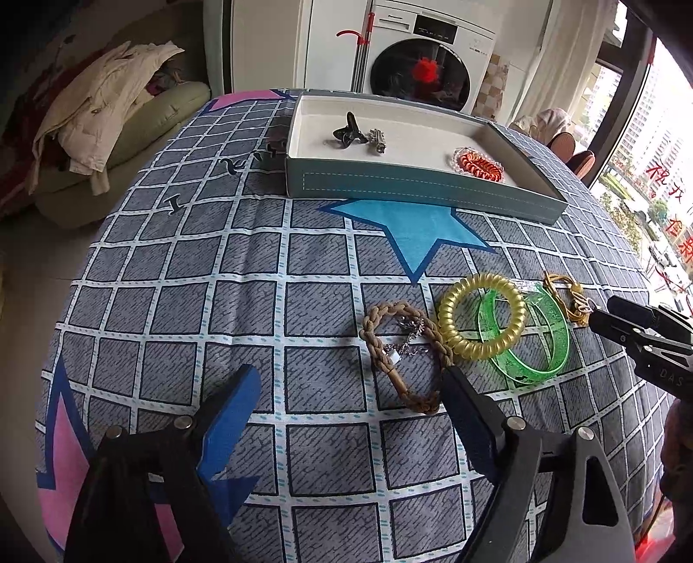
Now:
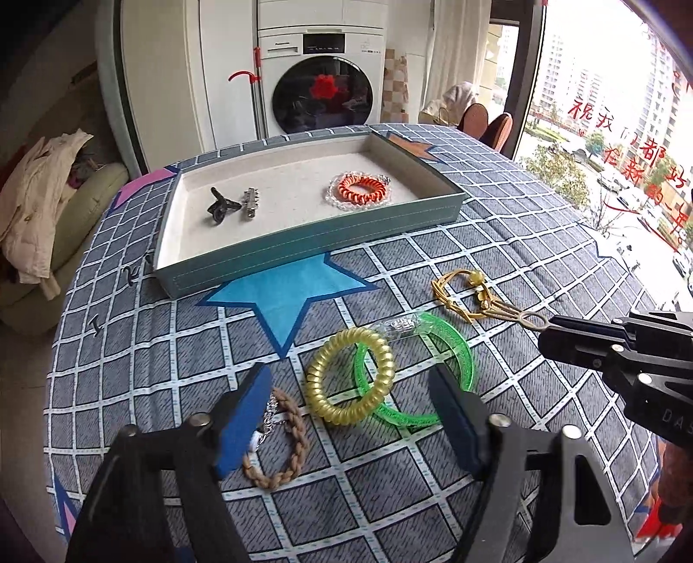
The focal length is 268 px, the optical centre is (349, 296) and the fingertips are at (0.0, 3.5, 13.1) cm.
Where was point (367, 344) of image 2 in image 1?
[503, 291]
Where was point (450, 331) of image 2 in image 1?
[553, 307]
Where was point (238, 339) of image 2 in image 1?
[366, 252]
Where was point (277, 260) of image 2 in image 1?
[409, 195]
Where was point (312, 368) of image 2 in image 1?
[445, 299]
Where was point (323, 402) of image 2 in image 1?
[455, 333]
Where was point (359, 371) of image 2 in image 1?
[486, 316]
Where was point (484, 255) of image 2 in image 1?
[571, 262]
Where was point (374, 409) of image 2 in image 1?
[498, 354]
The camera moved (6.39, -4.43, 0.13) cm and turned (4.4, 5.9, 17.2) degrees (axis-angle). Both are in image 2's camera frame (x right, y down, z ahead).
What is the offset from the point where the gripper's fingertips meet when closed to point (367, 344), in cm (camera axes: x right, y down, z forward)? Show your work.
Match in image 1: (503, 291)
Lens distortion: too large to triangulate
Depth ≈ 15.0 cm
Right of the camera = (x - centre x) * depth / focal length = (367 - 349) * 15.0 / 268 = 1.0 cm
Down from the camera = (y - centre y) * depth / focal length = (344 - 296) * 15.0 / 268 = 2.7 cm
Offset = (right, down, depth) - fingertips = (1.0, 2.7, 15.0) - (0.0, 3.5, 13.1) = (1.0, -0.8, 1.9) cm
If I closed now, would that point be between the fingertips? no
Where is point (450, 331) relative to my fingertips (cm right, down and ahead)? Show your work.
Match in image 1: (553, 307)
Lens distortion: too large to triangulate
Depth ≈ 16.7 cm
Right of the camera ≈ 6.6 cm
Down from the camera ≈ 2.3 cm
Offset = (right, down, depth) - fingertips = (6.6, 2.3, 16.7) - (0.0, 3.5, 13.1) = (6.6, -1.2, 3.6) cm
If I closed now, would that point be between the fingertips? no
